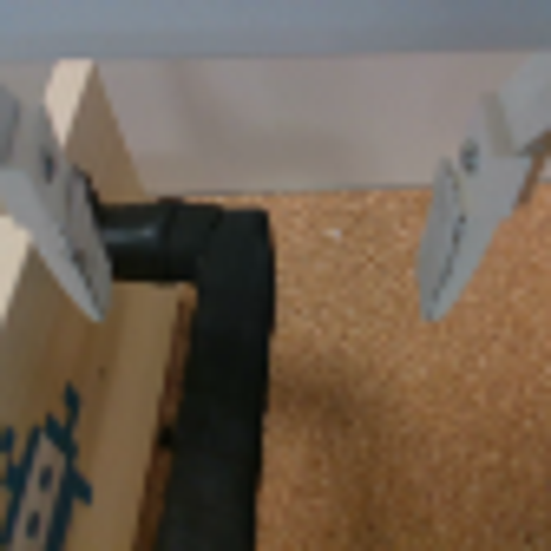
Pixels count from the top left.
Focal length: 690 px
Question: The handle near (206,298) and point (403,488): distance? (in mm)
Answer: 173 mm

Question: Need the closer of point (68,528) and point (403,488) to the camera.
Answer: point (68,528)

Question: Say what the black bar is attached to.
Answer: The black bar is attached to the light wooden piece on the left.

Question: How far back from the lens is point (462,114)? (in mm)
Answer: 463 mm

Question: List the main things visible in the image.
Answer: Two gripper fingers, a black handle, a wooden piece with a dark blue print, a cork-like surface and a grey background are visible.

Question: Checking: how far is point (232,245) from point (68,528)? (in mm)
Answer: 126 mm

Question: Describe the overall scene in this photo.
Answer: Two pale gripper fingers reach in from the left and right edges, held wide apart. On the left is a light wooden piece with a dark blue printed design and a black, bar-like handle attached to it. A brown, speckled, cork-like surface fills the lower right, with a pale grey area behind it.

